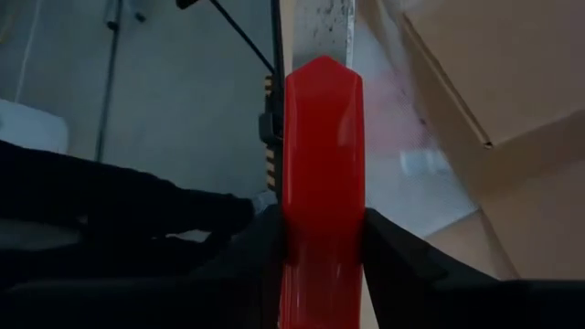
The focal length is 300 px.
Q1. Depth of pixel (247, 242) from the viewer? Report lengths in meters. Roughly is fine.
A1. 0.07m

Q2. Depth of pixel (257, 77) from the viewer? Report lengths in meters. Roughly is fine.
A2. 1.62m

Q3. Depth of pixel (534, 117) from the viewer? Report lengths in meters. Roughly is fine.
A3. 0.19m

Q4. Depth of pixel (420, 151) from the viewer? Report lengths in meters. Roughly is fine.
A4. 0.39m

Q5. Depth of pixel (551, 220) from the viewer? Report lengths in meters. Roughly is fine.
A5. 0.32m

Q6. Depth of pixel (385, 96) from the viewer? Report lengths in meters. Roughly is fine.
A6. 0.43m

